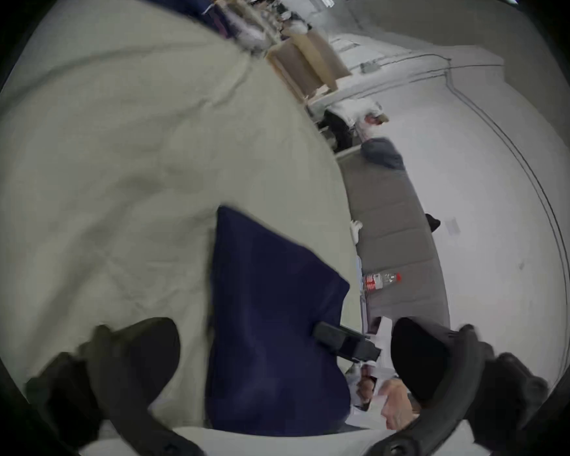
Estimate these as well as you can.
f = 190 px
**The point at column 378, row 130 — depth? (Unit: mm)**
Close to 2649 mm.

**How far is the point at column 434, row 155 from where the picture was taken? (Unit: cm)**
Close to 189.9 cm.

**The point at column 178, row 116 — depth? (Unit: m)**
Its depth is about 0.184 m.

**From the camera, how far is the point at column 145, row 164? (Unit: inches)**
5.5 in from the camera.

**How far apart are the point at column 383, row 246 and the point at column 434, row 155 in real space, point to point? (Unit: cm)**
approx 225.9 cm

